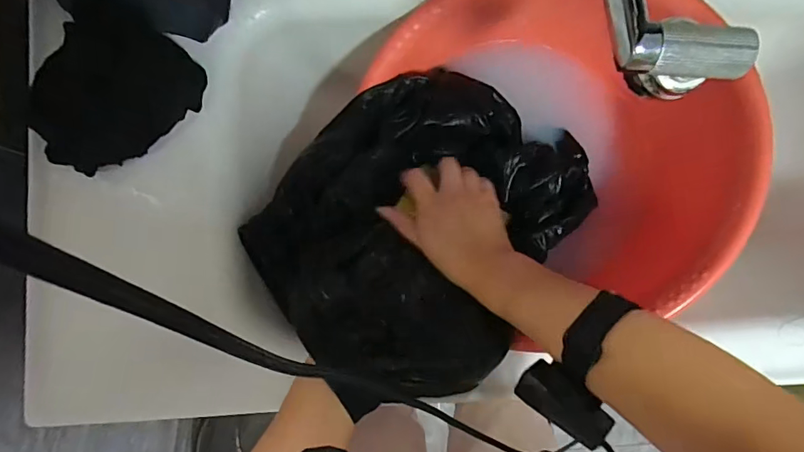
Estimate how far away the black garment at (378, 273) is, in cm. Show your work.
Edge pixels: (494, 87), (323, 366)
True span ≈ 30.7 cm
Apparent span = √((494 − 323)² + (366 − 87)²) = 327 px
Focal length ≈ 480 px
Distance from the camera = focal length × true span ÷ apparent span = 480 × 30.7 ÷ 327 = 45.1 cm
